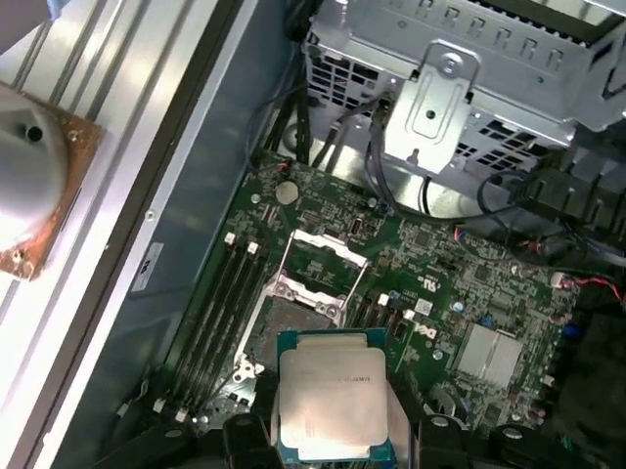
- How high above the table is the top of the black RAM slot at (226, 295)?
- 2.2 centimetres
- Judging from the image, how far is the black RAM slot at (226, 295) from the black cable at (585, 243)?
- 27.0 centimetres
